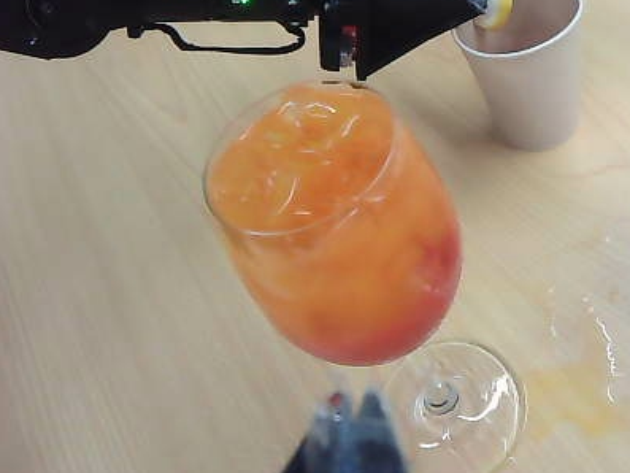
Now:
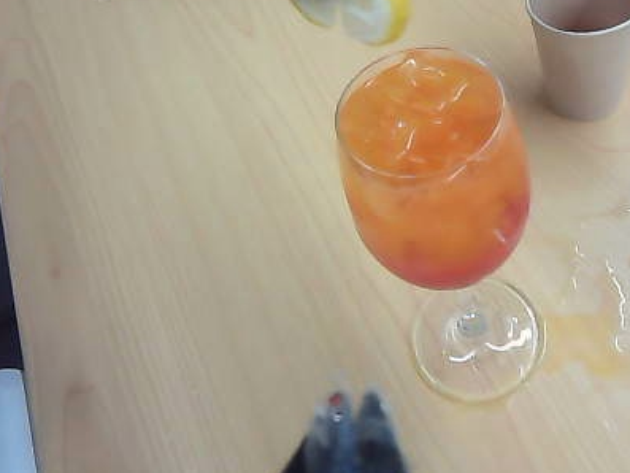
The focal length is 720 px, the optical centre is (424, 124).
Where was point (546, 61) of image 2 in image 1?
[487, 91]
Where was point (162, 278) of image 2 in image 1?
[97, 399]
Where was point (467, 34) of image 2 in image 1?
[408, 80]
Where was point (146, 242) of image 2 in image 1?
[79, 360]
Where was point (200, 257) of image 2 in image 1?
[138, 369]
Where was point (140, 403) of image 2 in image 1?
out of view
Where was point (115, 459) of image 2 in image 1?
out of view
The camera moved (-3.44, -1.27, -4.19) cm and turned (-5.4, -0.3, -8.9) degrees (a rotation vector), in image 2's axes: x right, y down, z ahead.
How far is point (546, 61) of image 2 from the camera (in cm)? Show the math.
In image 1: (487, 91)
Lens distortion: small
Without the rotation = (487, 91) rotated by (5.4, 0.3, 8.9) degrees = (501, 33)
Disparity in x = 501 - 546 = -45 px
Pixels from centre = 501 - 424 = 77 px
Depth = (focal length * move right - pixels from centre * move ahead) / disparity = (720 * (-3.44) - 77 * (-4.19)) / (-45) = (-2476.8 - (-322.63)) / (-45) = -2154.17 / (-45) = 47.9 cm
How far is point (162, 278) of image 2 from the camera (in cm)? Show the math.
In image 1: (97, 399)
Lens distortion: small
Without the rotation = (97, 399) rotated by (5.4, 0.3, 8.9) degrees = (78, 272)
Disparity in x = 78 - 162 = -84 px
Pixels from centre = 78 - 424 = -346 px
Depth = (focal length * move right - pixels from centre * move ahead) / disparity = (720 * (-3.44) - (-346) * (-4.19)) / (-84) = (-2476.8 - 1449.74) / (-84) = -3926.54 / (-84) = 46.7 cm
